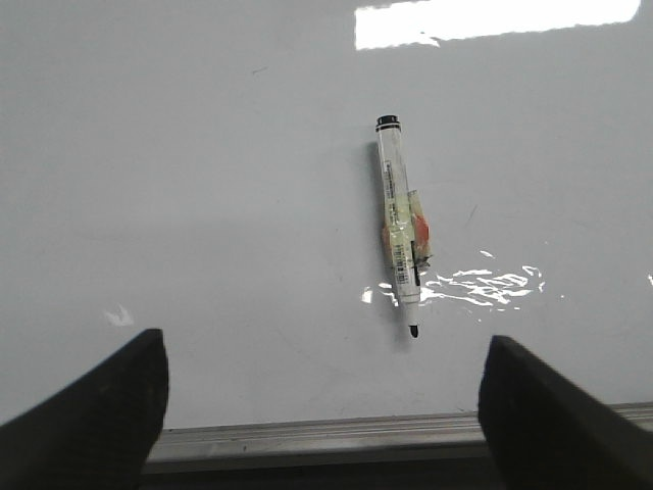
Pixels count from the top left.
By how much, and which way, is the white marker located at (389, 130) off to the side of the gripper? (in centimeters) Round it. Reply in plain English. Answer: Should be 4cm right.
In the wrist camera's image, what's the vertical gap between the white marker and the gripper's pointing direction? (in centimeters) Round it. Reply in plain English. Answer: You need 2cm up.
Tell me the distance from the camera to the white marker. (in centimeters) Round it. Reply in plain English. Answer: Roughly 31cm from the viewpoint.
